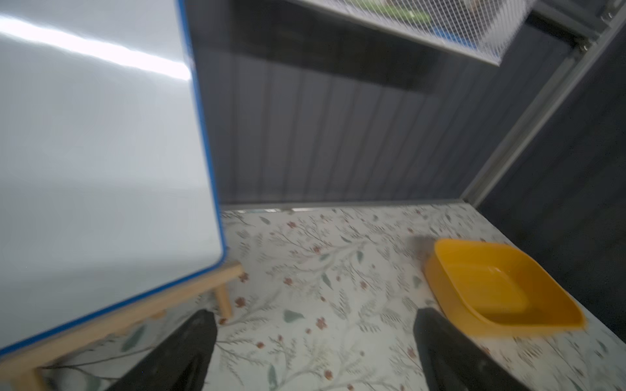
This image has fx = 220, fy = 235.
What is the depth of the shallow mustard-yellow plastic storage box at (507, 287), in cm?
41.3
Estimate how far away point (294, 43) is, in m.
0.358
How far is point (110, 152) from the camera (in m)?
0.194
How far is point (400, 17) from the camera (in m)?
0.280
